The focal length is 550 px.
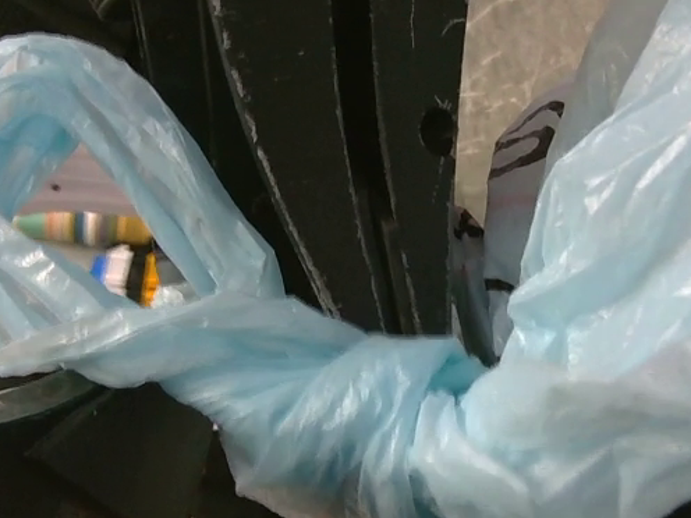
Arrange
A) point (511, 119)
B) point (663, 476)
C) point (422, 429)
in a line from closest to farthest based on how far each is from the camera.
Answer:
point (663, 476) < point (422, 429) < point (511, 119)

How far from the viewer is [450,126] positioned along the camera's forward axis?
104 mm

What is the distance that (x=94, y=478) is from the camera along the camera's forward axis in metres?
0.081

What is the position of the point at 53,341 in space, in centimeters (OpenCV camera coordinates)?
(-4.4, 1.2, 8.6)

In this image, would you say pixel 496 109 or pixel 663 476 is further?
pixel 496 109

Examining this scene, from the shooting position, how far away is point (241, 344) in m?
0.090

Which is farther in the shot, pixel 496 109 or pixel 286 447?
pixel 496 109

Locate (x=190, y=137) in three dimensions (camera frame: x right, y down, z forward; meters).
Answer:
(-0.030, -0.024, 0.108)

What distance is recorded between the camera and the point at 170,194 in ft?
0.343

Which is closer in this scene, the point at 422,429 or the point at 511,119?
the point at 422,429

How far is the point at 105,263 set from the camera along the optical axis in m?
2.428

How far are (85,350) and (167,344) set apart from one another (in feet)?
0.038

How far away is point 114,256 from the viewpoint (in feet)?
8.009

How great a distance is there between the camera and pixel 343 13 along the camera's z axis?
0.312ft

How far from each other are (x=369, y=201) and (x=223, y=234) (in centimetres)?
2.8

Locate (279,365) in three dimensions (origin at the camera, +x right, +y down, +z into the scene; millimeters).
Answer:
(-11, 17, 90)

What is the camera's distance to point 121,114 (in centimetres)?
10.5

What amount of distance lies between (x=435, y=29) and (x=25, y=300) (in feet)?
0.279

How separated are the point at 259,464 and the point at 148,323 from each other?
0.027 m

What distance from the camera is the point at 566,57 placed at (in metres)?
0.333

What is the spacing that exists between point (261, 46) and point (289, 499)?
74 millimetres

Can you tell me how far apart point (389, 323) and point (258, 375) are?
0.025 meters

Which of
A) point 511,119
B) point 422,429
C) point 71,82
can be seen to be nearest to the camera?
point 422,429
